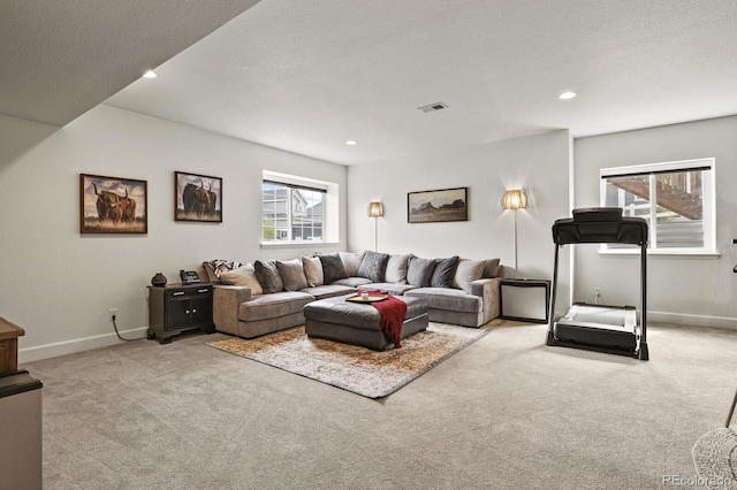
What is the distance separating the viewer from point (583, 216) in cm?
388

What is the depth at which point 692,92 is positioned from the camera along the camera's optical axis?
388 centimetres

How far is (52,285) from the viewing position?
3.78m

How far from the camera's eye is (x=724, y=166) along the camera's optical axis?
15.5 feet

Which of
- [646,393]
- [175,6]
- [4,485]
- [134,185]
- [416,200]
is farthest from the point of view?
[416,200]

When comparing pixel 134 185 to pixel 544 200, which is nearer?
pixel 134 185

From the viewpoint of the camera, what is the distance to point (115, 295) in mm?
4211

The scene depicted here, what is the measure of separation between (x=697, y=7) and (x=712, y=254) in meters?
3.69

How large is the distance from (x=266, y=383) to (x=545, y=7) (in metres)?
3.39

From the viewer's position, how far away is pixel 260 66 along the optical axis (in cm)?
322

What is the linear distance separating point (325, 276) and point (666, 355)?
449 centimetres

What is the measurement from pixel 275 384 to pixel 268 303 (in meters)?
1.64

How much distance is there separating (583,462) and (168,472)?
6.97ft

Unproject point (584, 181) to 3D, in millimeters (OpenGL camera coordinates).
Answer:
(3252, 963, -5582)

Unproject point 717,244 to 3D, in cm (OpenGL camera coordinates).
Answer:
(450, 1, -478)

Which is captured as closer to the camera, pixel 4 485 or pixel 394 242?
pixel 4 485

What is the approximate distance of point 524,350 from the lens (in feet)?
12.8

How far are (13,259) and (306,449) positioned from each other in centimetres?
355

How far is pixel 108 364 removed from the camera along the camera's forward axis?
11.5ft

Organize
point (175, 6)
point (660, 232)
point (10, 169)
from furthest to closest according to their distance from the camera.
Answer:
point (660, 232) → point (10, 169) → point (175, 6)

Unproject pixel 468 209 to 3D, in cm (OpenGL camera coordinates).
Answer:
(166, 59, -618)

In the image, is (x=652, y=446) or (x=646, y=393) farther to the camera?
(x=646, y=393)

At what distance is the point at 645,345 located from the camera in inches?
139
